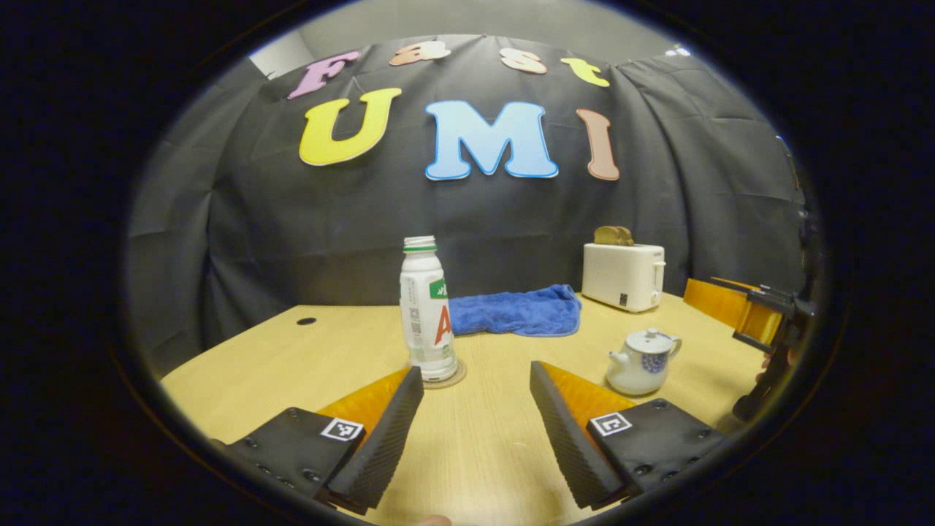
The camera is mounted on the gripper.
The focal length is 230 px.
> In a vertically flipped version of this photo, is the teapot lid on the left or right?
right
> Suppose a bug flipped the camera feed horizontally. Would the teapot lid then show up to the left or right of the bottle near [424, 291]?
left
